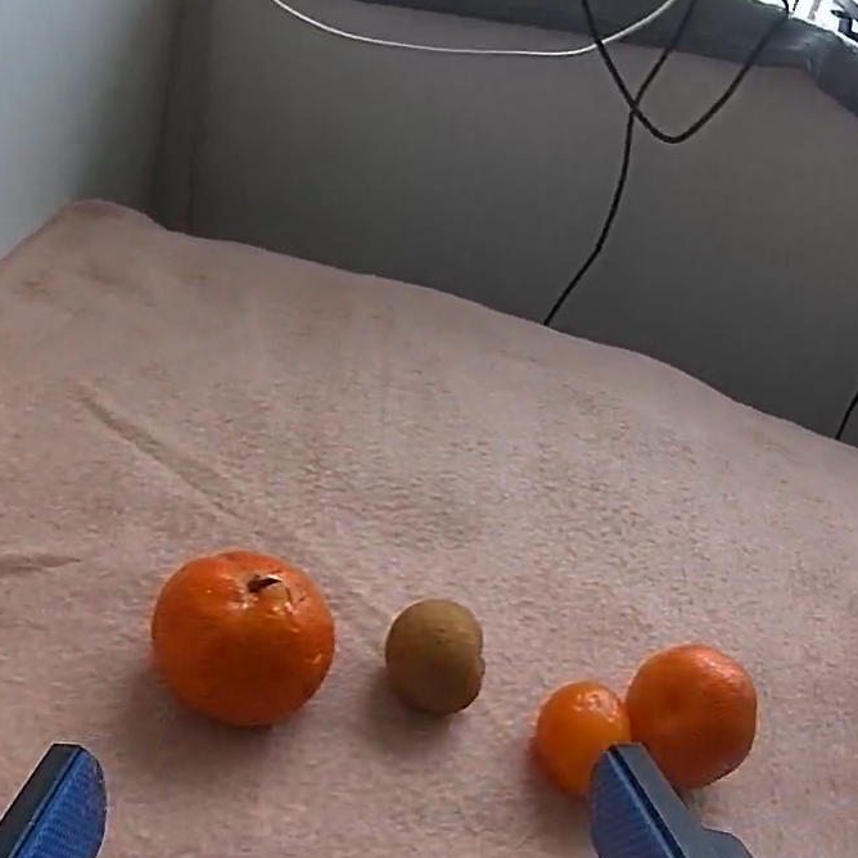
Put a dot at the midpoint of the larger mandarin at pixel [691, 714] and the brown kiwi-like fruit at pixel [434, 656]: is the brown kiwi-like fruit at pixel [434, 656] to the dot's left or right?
Left
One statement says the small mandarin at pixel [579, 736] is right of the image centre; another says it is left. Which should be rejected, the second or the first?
The second
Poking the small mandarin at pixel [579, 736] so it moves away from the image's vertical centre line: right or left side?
Left
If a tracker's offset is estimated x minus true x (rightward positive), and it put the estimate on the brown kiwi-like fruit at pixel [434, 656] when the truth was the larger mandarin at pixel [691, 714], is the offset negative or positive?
Negative
